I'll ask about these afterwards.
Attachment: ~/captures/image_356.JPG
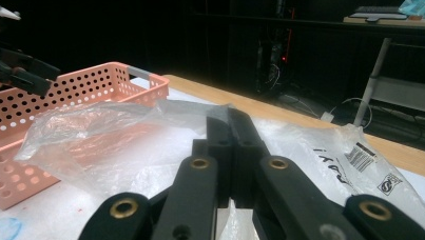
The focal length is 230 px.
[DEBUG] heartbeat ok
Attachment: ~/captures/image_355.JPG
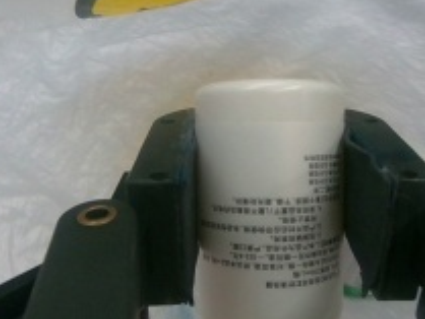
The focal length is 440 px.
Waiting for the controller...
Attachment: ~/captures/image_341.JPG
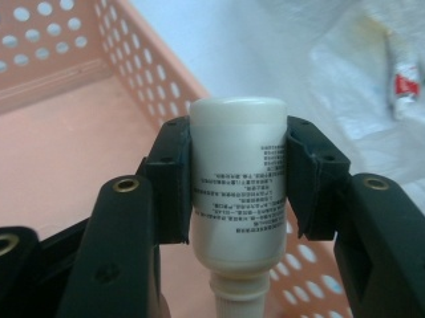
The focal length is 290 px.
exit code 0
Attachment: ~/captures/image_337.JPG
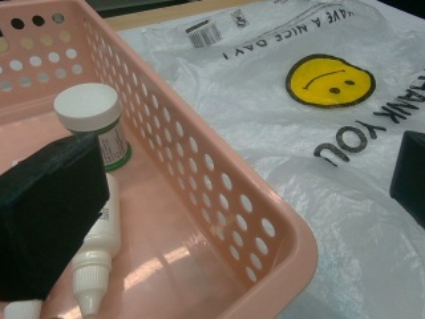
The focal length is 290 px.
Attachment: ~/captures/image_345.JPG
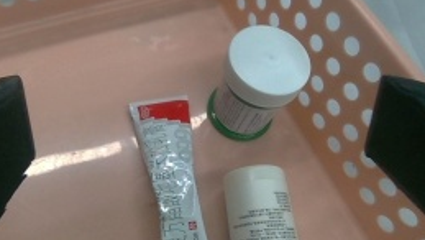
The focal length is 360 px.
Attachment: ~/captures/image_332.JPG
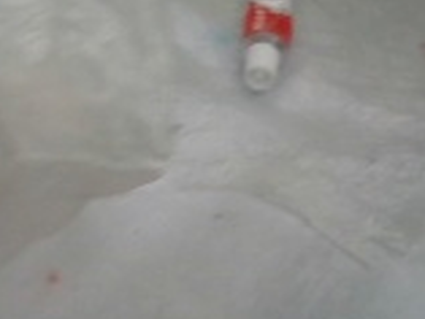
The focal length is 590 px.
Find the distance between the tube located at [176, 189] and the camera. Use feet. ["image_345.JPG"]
0.6ft
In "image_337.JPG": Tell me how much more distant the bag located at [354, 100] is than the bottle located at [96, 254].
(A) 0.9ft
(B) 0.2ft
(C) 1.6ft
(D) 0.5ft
(D) 0.5ft
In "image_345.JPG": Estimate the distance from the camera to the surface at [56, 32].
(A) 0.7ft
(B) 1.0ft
(A) 0.7ft
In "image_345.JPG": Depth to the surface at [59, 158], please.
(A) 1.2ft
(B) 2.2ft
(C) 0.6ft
(C) 0.6ft
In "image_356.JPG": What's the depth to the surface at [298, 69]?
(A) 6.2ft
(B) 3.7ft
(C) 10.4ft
(A) 6.2ft
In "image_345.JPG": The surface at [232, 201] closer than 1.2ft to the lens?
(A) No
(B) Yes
(B) Yes
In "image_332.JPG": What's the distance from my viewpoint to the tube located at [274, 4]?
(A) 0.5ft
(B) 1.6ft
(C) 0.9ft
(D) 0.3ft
(C) 0.9ft
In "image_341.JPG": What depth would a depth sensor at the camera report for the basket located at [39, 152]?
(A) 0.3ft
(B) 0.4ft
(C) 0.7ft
(C) 0.7ft
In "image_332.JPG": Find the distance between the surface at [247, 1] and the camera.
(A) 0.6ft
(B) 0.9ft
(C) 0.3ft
(B) 0.9ft
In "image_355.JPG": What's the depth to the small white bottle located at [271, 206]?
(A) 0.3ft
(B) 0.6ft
(A) 0.3ft
